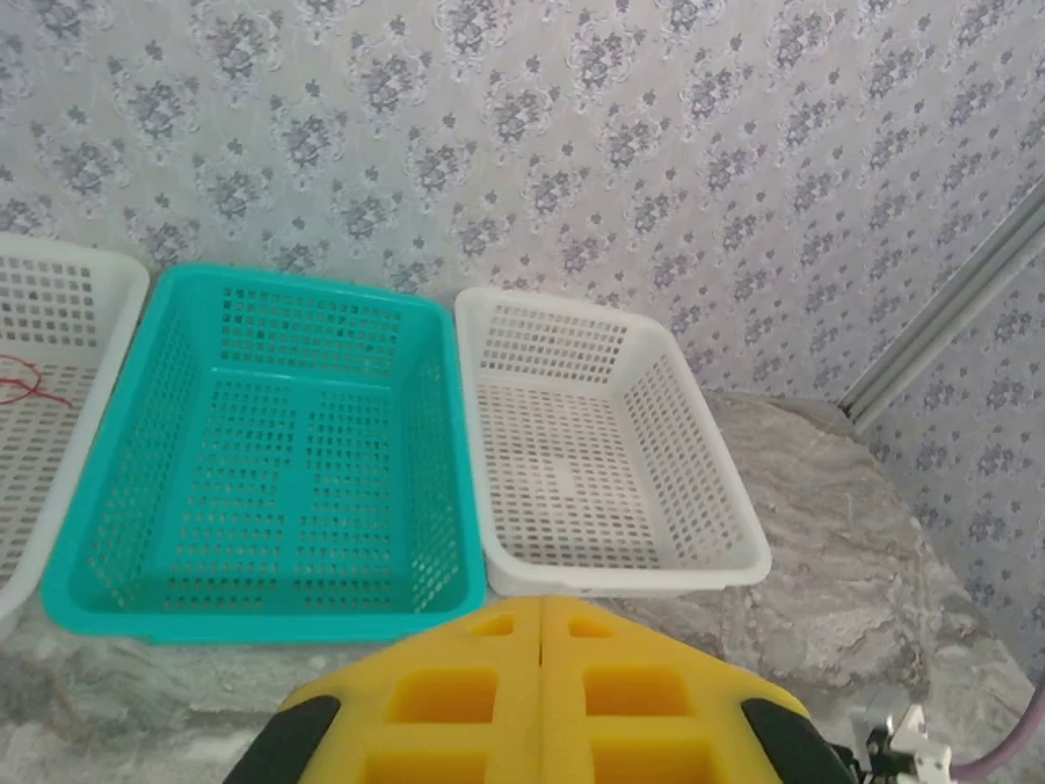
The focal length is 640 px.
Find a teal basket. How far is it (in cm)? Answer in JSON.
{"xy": [273, 494], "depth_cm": 56.0}
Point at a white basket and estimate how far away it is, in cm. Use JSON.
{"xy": [611, 494], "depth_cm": 68.4}
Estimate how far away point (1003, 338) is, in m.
0.818
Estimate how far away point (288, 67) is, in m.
0.512
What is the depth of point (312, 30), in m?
0.496
